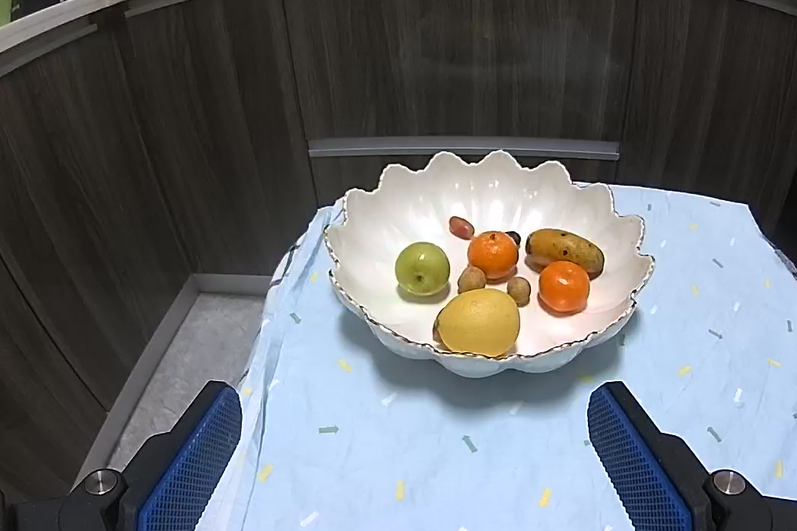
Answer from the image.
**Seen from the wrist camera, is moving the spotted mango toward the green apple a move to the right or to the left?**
left

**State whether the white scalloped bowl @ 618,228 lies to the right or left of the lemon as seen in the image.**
right

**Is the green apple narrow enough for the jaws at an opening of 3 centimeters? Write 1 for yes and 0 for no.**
0

